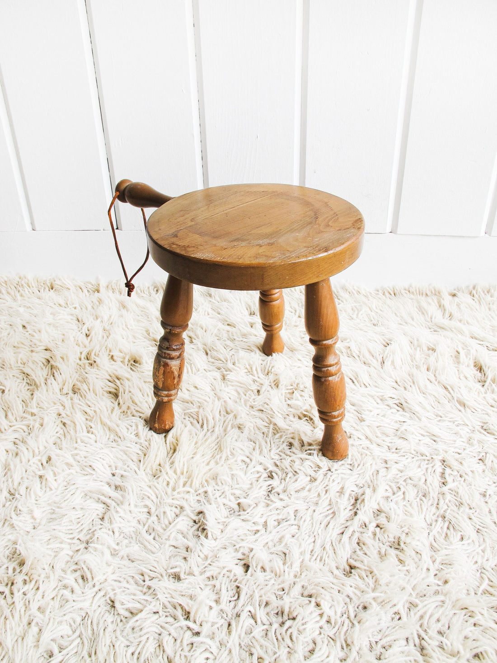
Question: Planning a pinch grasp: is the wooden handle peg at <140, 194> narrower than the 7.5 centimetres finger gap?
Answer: Yes

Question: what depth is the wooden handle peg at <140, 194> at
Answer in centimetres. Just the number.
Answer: 79.0

